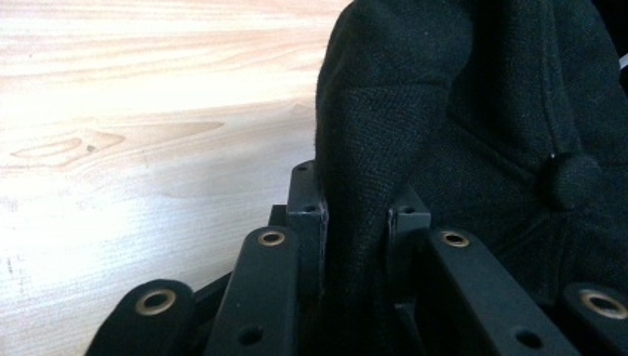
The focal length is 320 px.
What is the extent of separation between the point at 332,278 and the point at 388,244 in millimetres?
17

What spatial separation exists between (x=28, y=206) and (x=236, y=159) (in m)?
0.128

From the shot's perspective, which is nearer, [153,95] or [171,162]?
[171,162]

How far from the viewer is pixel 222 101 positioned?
272 millimetres

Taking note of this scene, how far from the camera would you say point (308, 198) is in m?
0.086

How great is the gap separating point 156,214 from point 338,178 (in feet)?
0.557

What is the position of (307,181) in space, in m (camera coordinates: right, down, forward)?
(-0.002, 0.001, 0.095)

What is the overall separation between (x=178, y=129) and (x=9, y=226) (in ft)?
0.374

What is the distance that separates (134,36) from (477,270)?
0.311 meters

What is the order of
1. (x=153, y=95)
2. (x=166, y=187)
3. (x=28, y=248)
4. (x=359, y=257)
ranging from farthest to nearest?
(x=153, y=95)
(x=166, y=187)
(x=28, y=248)
(x=359, y=257)

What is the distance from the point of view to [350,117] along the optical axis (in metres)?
0.082

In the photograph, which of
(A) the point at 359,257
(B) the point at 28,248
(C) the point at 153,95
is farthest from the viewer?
(C) the point at 153,95

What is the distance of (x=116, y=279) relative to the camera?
18.6 cm

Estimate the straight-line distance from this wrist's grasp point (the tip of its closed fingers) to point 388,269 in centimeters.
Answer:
3.7

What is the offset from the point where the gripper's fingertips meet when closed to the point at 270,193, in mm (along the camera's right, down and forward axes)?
(-43, 4, 134)

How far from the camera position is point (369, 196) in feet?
0.262

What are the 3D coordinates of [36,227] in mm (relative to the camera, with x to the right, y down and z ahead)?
(-160, 28, 184)

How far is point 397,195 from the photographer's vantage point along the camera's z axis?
0.284 feet

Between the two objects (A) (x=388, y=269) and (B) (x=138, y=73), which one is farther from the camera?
(B) (x=138, y=73)

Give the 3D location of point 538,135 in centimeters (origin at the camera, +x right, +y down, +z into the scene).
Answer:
(8.3, -1.6, 11.8)

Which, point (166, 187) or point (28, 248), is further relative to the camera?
point (166, 187)

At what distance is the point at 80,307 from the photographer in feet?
0.571

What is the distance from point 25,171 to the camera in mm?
196

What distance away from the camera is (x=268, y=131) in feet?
0.900

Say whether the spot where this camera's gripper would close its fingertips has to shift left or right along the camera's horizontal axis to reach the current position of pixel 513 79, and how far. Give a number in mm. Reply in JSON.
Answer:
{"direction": "right", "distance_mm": 60}

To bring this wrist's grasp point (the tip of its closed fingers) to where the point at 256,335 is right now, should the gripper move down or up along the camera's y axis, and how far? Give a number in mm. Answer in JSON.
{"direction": "down", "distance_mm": 17}

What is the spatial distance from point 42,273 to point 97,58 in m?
0.165
